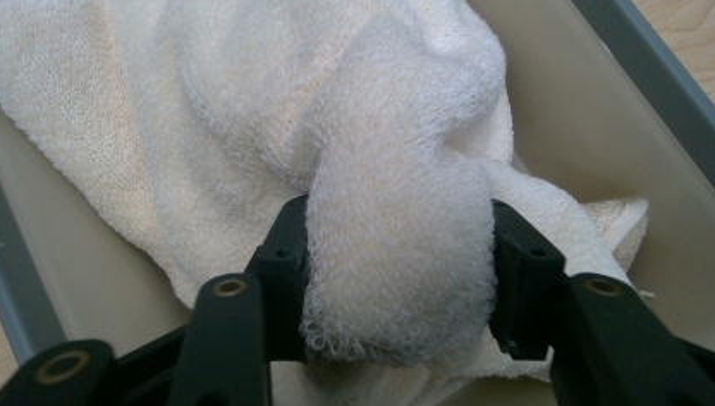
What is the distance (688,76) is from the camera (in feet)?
0.351

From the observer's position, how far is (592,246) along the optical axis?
94mm

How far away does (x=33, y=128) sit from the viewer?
0.386 ft

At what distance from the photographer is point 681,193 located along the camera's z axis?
0.389ft

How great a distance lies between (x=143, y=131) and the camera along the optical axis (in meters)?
0.119

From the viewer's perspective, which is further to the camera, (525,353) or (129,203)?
(129,203)

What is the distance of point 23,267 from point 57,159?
38mm

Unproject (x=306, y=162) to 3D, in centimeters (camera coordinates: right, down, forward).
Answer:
(-1.2, -1.0, 9.2)

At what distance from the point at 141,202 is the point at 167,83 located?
0.039 m

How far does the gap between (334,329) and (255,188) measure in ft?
0.152

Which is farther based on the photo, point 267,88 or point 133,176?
point 133,176

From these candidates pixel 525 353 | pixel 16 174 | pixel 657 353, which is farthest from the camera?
pixel 16 174

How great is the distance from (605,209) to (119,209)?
166 mm

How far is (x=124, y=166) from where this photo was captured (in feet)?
0.383

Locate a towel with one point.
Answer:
(334, 126)

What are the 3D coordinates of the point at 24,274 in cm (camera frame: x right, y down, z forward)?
(-9.0, 1.9, 10.0)

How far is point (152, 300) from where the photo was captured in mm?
134

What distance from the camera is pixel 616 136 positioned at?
12.9 cm
